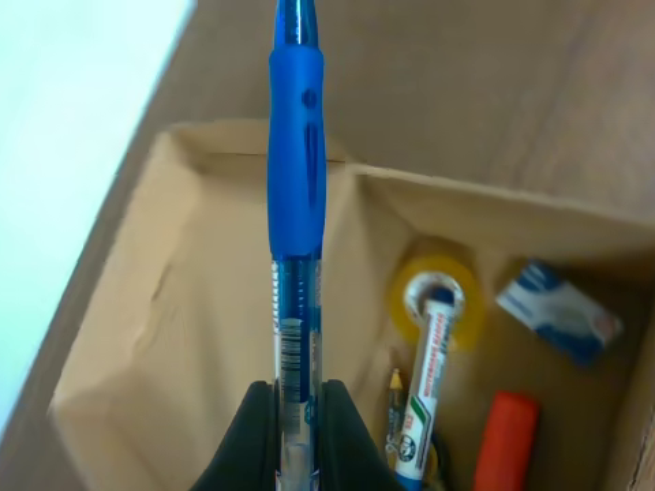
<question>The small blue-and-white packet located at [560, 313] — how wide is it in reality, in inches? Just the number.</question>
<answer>1.2</answer>
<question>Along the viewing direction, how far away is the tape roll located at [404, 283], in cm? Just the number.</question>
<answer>26.8</answer>
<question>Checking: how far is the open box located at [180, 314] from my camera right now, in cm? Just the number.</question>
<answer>27.3</answer>
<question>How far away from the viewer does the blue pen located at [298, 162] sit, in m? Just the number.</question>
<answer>0.081</answer>
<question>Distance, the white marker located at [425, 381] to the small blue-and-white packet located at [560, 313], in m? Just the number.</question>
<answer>0.077</answer>
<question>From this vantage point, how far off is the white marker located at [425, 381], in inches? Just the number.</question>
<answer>9.2</answer>
